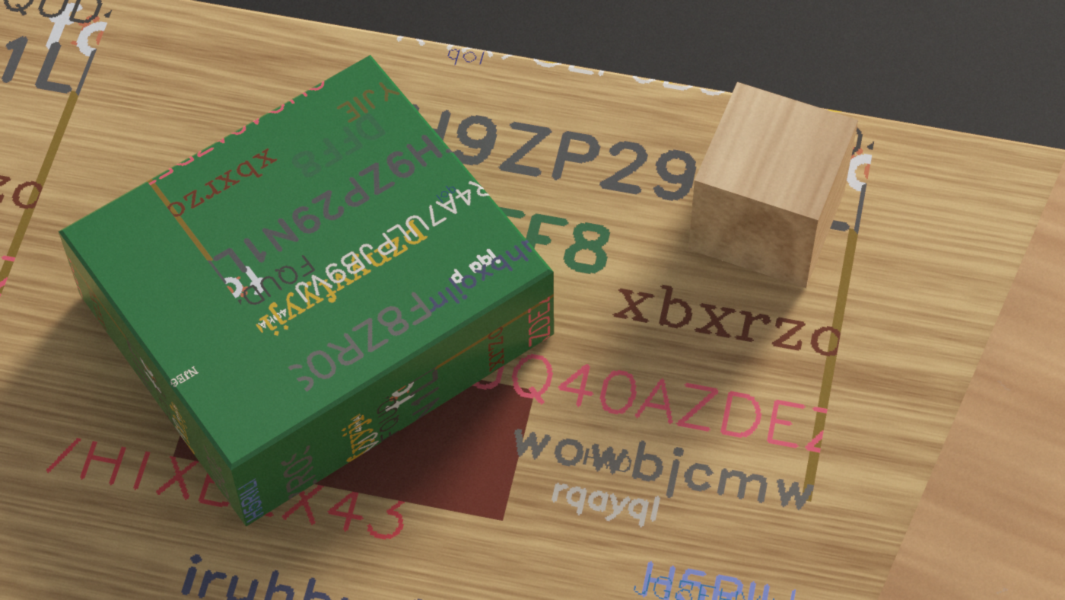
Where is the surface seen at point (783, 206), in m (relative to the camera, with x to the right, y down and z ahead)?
(0.055, -0.020, 0.509)

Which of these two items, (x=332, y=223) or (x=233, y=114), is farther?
(x=233, y=114)

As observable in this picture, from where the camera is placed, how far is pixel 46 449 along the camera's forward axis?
513 mm

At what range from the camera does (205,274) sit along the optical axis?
502 mm

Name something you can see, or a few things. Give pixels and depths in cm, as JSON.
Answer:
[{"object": "box", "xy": [310, 285], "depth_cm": 50.0}]

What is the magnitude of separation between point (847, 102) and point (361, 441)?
115.6 cm

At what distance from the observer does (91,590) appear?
0.495 meters

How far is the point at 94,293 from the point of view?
0.511 metres

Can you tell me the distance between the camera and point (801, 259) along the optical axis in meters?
0.523

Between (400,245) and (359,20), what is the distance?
3.853 feet

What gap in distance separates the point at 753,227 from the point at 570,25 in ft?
3.777

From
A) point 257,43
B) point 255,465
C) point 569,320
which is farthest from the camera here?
point 257,43

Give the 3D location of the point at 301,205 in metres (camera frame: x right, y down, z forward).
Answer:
(-0.050, -0.021, 0.511)

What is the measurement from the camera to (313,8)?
5.468 ft

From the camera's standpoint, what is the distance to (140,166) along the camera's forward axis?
1.808 feet

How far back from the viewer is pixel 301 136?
0.520 metres

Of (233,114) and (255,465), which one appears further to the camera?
(233,114)

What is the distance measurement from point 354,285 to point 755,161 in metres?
0.093
